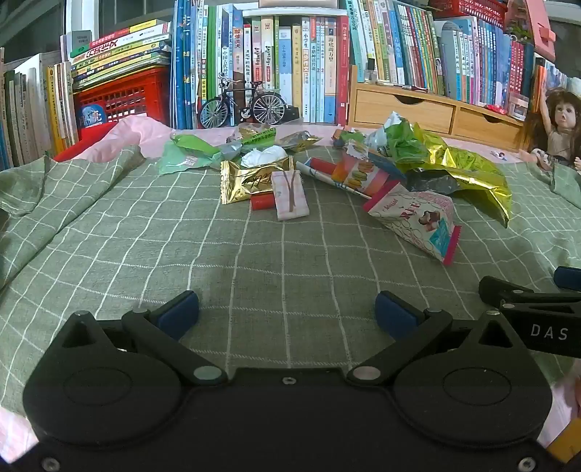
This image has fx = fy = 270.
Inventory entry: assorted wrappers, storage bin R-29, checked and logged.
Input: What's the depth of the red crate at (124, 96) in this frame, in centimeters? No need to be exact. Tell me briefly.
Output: 42 cm.
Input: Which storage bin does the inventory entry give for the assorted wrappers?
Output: The entry gives storage bin R-29.
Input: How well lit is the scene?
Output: Bright and clearly lit
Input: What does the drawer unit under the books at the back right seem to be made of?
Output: It seems to be made of light-coloured wood.
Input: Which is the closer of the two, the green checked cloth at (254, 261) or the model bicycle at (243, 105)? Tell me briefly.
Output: The green checked cloth is closer to the camera.
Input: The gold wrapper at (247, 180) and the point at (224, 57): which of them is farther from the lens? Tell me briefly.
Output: The point at (224, 57) sits farther back.
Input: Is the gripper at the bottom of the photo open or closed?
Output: Open
